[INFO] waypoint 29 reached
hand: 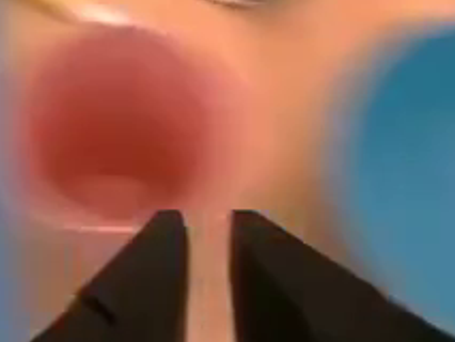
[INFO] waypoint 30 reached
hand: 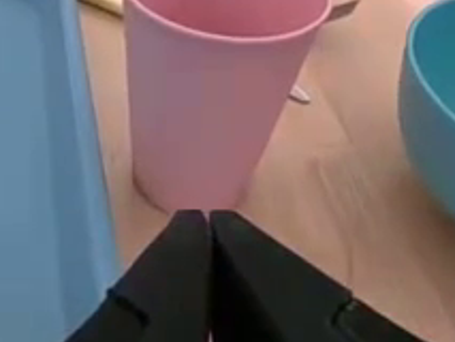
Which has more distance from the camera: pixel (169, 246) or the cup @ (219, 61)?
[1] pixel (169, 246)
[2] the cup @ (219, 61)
[2] the cup @ (219, 61)
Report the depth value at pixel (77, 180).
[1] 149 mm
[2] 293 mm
[2] 293 mm
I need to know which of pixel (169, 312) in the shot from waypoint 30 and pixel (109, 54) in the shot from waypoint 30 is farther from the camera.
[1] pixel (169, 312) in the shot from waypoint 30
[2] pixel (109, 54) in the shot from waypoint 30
[2] pixel (109, 54) in the shot from waypoint 30
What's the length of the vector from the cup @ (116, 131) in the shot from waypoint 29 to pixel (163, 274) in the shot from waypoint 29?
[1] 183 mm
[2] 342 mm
[1] 183 mm
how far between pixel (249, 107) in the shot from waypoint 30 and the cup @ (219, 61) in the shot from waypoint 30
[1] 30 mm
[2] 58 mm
[1] 30 mm
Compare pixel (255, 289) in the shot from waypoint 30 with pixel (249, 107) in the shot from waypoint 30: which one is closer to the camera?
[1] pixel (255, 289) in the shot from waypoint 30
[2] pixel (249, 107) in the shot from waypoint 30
[1] pixel (255, 289) in the shot from waypoint 30
